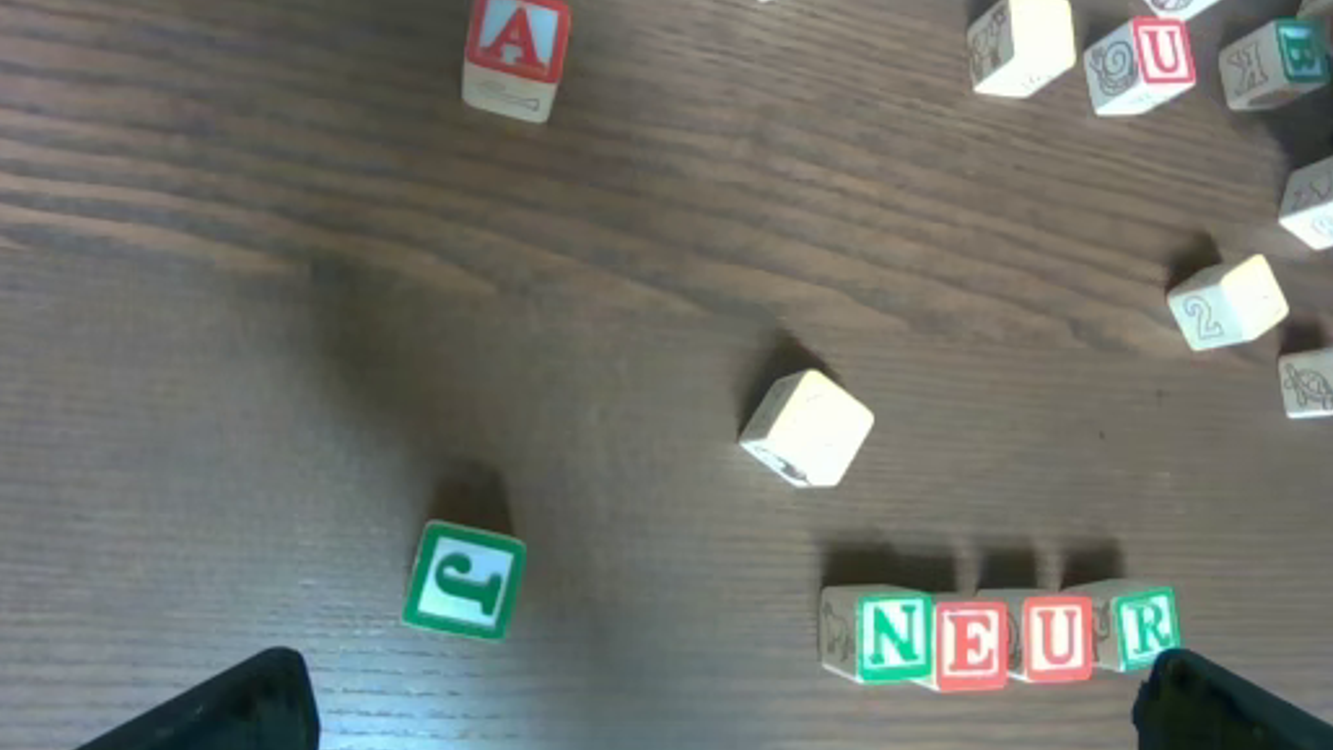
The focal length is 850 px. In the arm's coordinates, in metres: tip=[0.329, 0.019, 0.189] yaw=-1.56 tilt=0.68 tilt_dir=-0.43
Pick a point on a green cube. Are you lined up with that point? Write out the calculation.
Green cube: pixel (468, 567)
Where the gripper would land if it went straight down: (522, 582)
Error right in the image: about -0.020 m
Error up in the image: about 0.006 m
Image right, in the arm's axes = (cos(yaw), sin(yaw)) = (cos(-1.56), sin(-1.56)) = (0.011, -1.000)
Image up, in the arm's axes = (-sin(yaw), cos(yaw)) = (1.000, 0.011)
Move = error right * image right + error up * image up = -0.020 * (0.011, -1.000) + 0.006 * (1.000, 0.011) = (0.006, 0.020) m
Goal = tip + move = (0.329, 0.019) + (0.006, 0.020) = (0.335, 0.039) m
Length of the move = sqrt(0.006^2 + 0.020^2) = 0.021 m
Lined up (within 0.02 m)? 0.021 >= 0.02, so no
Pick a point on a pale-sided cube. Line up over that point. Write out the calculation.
Pale-sided cube: pixel (1020, 37)
Where the gripper would land if it went straight down: (522, 582)
Error right in the image: about 0.180 m
Error up in the image: about 0.213 m
Image right, in the arm's axes = (cos(yaw), sin(yaw)) = (cos(-1.56), sin(-1.56)) = (0.011, -1.000)
Image up, in the arm's axes = (-sin(yaw), cos(yaw)) = (1.000, 0.011)
Move = error right * image right + error up * image up = 0.180 * (0.011, -1.000) + 0.213 * (1.000, 0.011) = (0.215, -0.178) m
Goal = tip + move = (0.329, 0.019) + (0.215, -0.178) = (0.544, -0.159) m
Length of the move = sqrt(0.215^2 + (-0.178)^2) = 0.279 m
Lined up before the move (within 0.02 m)? 0.279 >= 0.02, so no
